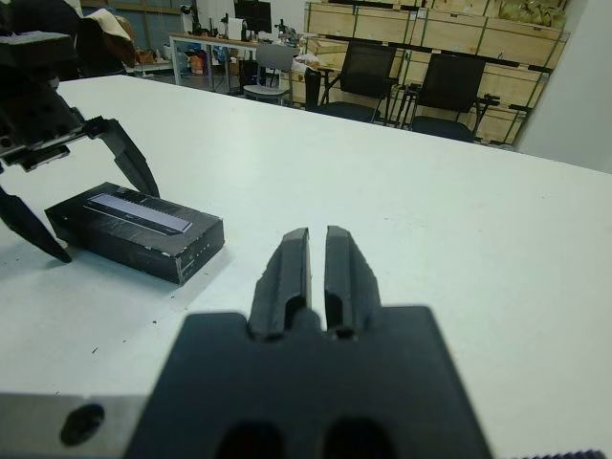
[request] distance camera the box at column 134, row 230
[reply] 20.7 cm.
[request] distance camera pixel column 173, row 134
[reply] 45.7 cm.
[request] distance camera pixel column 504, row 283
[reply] 24.6 cm.
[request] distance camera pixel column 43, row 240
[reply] 19.7 cm.
